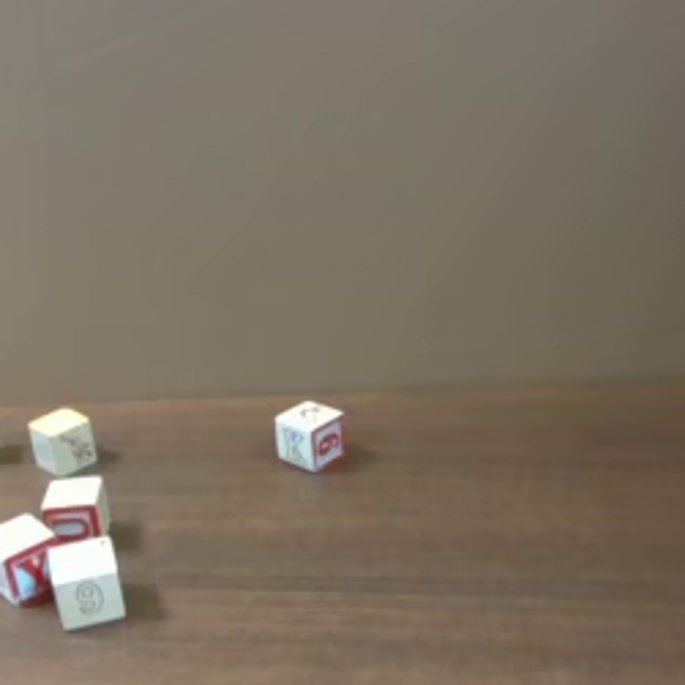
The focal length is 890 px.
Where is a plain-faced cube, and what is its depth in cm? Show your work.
Location: (85, 563)
Edges: (78, 544), (94, 624)
Apparent size = √((94 - 78)² + (624 - 544)²) = 82 px
Real size ≈ 3.9 cm
Distance from the camera = focal length · real size / apparent size = 890 · 3.9 / 82 = 42.3 cm
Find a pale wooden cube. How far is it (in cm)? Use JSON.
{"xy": [61, 435], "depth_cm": 55.1}
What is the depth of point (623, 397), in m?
0.580
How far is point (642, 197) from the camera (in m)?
0.553
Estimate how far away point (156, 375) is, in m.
0.654
